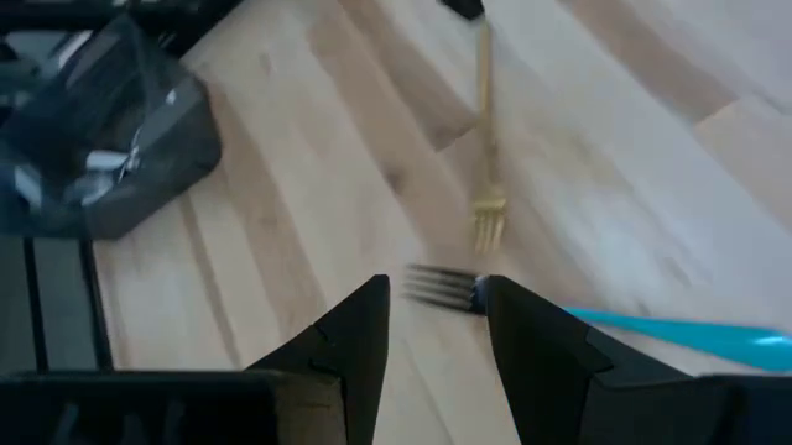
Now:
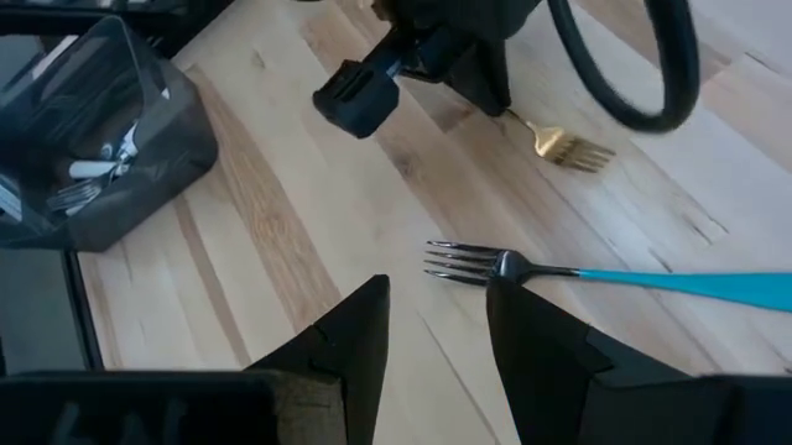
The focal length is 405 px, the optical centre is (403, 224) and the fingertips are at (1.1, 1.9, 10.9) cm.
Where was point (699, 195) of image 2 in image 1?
[684, 238]
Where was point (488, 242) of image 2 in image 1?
[469, 268]
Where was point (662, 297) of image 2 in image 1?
[636, 340]
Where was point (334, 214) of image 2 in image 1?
[326, 224]
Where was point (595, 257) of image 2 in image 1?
[574, 293]
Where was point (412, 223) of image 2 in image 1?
[398, 240]
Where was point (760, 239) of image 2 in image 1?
[737, 291]
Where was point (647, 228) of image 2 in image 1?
[628, 267]
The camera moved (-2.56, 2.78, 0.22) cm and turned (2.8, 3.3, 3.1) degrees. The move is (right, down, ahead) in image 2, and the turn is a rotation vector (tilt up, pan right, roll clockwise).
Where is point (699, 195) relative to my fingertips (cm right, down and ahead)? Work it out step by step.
In image 1: (684, 238)
Lens distortion: small
With the camera's turn undone = (684, 238) rotated by (-2.8, -3.3, -3.1) degrees = (652, 243)
Parallax in y = 243 - 195 = 48 px
Pixels from centre = 243 - 224 = 19 px
Depth = (focal length * move down - pixels from centre * move ahead) / parallax = (405 * 2.78 - 19 * 0.22) / 48 = (1125.9 - 4.18) / 48 = 1121.72 / 48 = 23.4 cm
Right of the camera ≈ 17.3 cm
Down from the camera ≈ -1.7 cm
From the fingertips = (right, down, depth) - fingertips = (17.3, -1.7, 23.4) - (1.1, 1.9, 10.9) = (16.2, -3.6, 12.5) cm
Between the fingers? no
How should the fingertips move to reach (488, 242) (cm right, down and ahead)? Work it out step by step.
In image 1: (469, 268)
Lens distortion: small
With the camera's turn undone = (469, 268) rotated by (-2.8, -3.3, -3.1) degrees = (448, 285)
Parallax in y = 285 - 242 = 43 px
Pixels from centre = 285 - 224 = 61 px
Depth = (focal length * move down - pixels from centre * move ahead) / parallax = (405 * 2.78 - 61 * 0.22) / 43 = (1125.9 - 13.42) / 43 = 1112.48 / 43 = 25.9 cm
Right of the camera = (x - centre x) * depth / focal length = (488 - 403) * 25.9 / 405 = 5.4 cm
Down from the camera = (y - centre y) * depth / focal length = (242 - 224) * 25.9 / 405 = 1.2 cm
From the fingertips = (right, down, depth) - fingertips = (5.4, 1.2, 25.9) - (1.1, 1.9, 10.9) = (4.3, -0.7, 15.0) cm
Between the fingers? no
